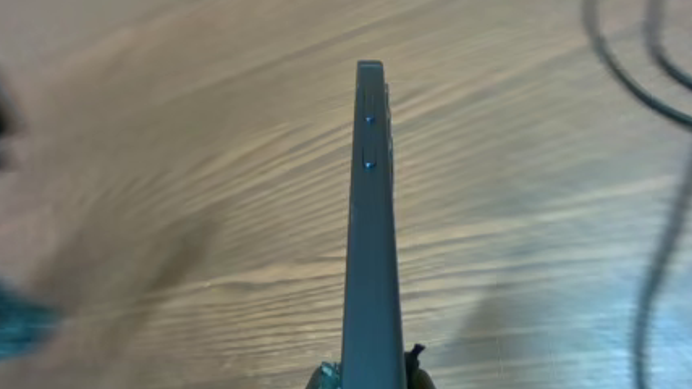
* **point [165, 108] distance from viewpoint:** 529 mm
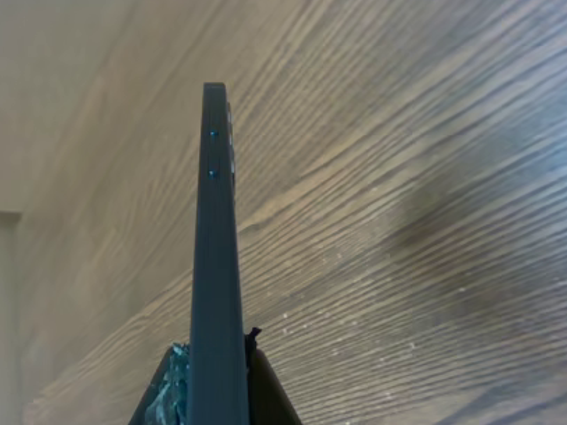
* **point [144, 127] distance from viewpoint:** 518 mm
